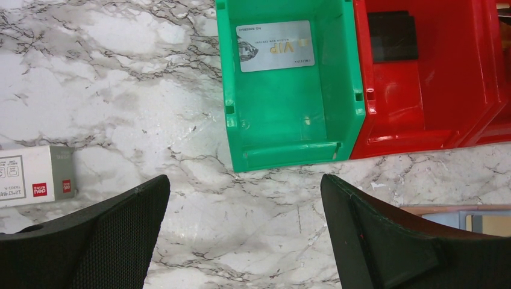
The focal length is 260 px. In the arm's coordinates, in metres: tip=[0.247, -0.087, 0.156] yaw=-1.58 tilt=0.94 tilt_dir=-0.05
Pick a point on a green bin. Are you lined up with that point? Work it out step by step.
Green bin: at (229, 90)
Spot straight below the gripper: (243, 172)
Gap right in the picture ≈ -0.012 m
Gap up in the picture ≈ 0.069 m
Picture right, in the arm's axes = (cos(yaw), sin(yaw)) = (cos(-1.58), sin(-1.58)) = (-0.009, -1.000)
Picture up, in the arm's axes = (-sin(yaw), cos(yaw)) = (1.000, -0.009)
Move = gap right * picture right + gap up * picture up = -0.012 * (-0.009, -1.000) + 0.069 * (1.000, -0.009) = (0.069, 0.011) m
Goal = tip + move = (0.247, -0.087) + (0.069, 0.011) = (0.316, -0.076) m
Distance to move = sqrt(0.069^2 + 0.011^2) = 0.070 m
Lined up (within 0.02 m)? 0.070 >= 0.02, so no
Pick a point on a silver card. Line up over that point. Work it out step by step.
Silver card: at (276, 46)
Spot straight below the gripper: (243, 172)
Gap right in the picture ≈ 0.039 m
Gap up in the picture ≈ 0.145 m
Picture right, in the arm's axes = (cos(yaw), sin(yaw)) = (cos(-1.58), sin(-1.58)) = (-0.009, -1.000)
Picture up, in the arm's axes = (-sin(yaw), cos(yaw)) = (1.000, -0.009)
Move = gap right * picture right + gap up * picture up = 0.039 * (-0.009, -1.000) + 0.145 * (1.000, -0.009) = (0.145, -0.040) m
Goal = tip + move = (0.247, -0.087) + (0.145, -0.040) = (0.392, -0.127) m
Distance to move = sqrt(0.145^2 + (-0.040)^2) = 0.150 m
Already lined up (within 0.02 m)? 0.150 >= 0.02, so no
